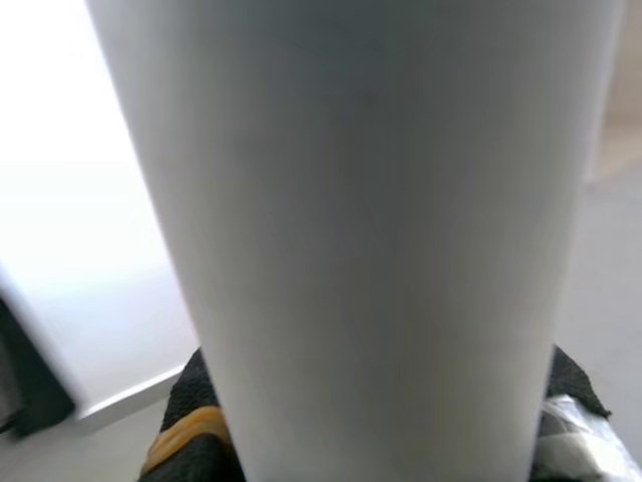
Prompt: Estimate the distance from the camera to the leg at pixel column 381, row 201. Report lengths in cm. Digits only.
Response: 4.8

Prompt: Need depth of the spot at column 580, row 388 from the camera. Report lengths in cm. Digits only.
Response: 6.8

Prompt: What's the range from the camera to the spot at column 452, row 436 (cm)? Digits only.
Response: 6.0

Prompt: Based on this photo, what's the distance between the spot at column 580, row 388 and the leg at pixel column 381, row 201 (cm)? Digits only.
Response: 5.1

